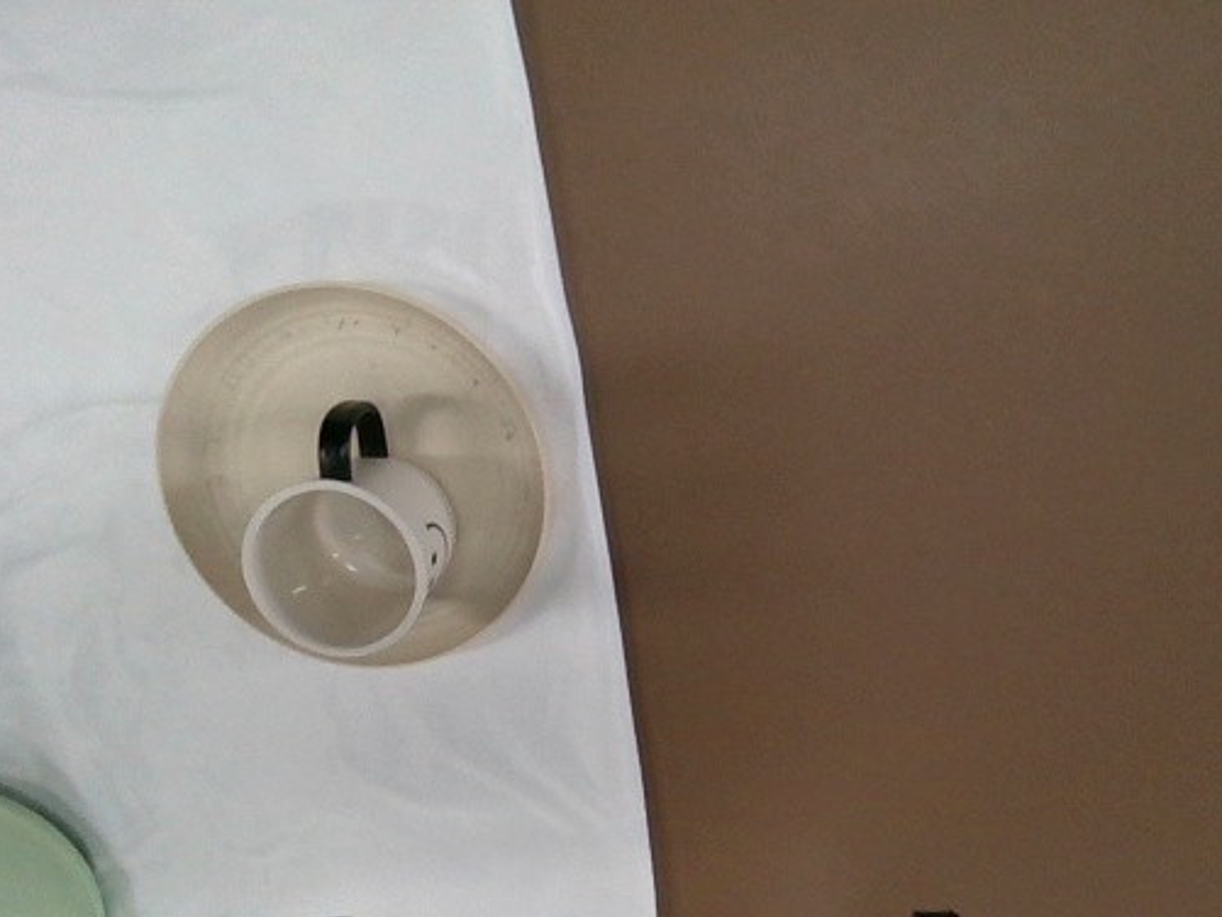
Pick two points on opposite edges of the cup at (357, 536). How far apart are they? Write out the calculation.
Actual size ~ 11.3 cm
Edges: (286, 636), (410, 463)
Apparent size = sqrt((410 - 286)**2 + (636 - 463)**2) = 213 px
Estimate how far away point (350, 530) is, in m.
0.560
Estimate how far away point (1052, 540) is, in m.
0.557
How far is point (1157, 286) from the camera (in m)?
0.508
